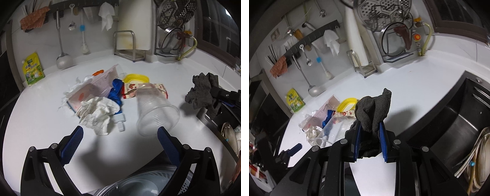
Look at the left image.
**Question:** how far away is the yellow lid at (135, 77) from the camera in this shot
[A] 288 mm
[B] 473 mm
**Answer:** [A] 288 mm

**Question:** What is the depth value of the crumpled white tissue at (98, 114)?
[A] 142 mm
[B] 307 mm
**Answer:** [A] 142 mm

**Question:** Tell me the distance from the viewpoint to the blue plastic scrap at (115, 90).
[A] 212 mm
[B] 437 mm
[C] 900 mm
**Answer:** [A] 212 mm

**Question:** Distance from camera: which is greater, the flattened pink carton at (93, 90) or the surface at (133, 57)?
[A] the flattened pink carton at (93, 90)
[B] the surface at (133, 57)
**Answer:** [B] the surface at (133, 57)

